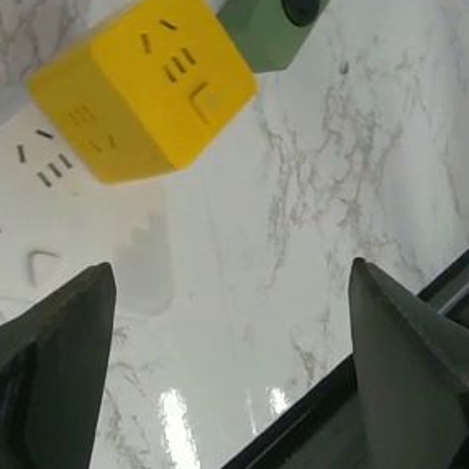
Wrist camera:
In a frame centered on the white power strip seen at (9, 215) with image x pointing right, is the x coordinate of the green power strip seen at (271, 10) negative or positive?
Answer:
positive
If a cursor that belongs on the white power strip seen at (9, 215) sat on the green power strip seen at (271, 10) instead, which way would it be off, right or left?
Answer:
right
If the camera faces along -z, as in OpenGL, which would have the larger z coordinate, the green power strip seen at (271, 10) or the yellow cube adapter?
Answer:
the yellow cube adapter
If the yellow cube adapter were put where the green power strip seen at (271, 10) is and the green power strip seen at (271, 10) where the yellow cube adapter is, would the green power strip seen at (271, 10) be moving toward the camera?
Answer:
yes
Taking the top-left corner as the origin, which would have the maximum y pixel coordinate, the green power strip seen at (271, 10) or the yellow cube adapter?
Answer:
the yellow cube adapter
